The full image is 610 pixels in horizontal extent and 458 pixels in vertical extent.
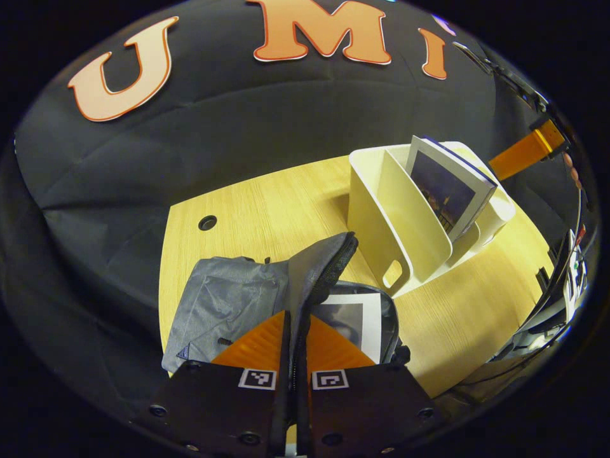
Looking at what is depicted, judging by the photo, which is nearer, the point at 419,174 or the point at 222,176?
the point at 419,174

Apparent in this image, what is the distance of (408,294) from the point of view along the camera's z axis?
340 millimetres

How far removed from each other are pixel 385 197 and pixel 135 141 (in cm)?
61.8

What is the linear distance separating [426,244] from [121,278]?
37.84 inches

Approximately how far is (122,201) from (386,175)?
0.727 metres

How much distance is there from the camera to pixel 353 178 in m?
0.340

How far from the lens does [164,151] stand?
1.287ft

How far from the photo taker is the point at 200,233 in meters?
0.483

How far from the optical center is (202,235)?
1.562 feet

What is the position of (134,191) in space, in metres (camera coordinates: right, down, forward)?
(-0.499, -0.133, 0.432)

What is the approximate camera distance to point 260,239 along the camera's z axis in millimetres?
456

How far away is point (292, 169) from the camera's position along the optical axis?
61.9 centimetres

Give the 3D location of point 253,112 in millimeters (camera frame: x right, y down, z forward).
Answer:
(-119, -319, 404)

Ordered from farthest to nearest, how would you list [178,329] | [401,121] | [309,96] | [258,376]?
1. [401,121]
2. [309,96]
3. [178,329]
4. [258,376]

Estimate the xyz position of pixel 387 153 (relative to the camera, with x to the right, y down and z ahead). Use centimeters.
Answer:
(16.1, -16.4, 34.4)

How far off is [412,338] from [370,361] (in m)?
0.304

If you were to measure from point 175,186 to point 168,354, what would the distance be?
503mm

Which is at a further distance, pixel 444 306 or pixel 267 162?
pixel 267 162

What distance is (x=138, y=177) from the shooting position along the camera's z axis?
0.407 metres

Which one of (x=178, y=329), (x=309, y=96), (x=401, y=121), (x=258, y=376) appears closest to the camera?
(x=258, y=376)

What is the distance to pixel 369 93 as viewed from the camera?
0.422 m

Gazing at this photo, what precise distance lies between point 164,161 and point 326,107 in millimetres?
463
